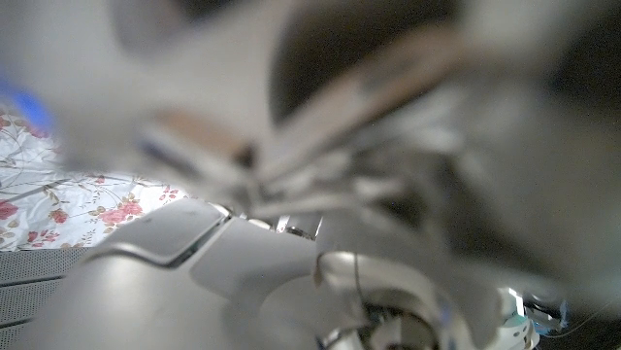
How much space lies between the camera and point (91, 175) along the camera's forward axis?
0.559 m

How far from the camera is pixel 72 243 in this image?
2.056 feet

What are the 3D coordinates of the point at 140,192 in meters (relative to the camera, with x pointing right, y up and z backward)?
(-0.532, -0.030, -0.658)

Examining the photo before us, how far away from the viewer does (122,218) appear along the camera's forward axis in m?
0.669

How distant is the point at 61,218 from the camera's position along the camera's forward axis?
57.6 centimetres

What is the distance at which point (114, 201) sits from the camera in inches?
24.79

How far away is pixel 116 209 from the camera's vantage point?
0.645 m

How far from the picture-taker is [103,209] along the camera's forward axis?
624 millimetres

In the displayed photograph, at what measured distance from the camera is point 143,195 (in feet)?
2.192

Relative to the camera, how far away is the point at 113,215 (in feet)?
2.122
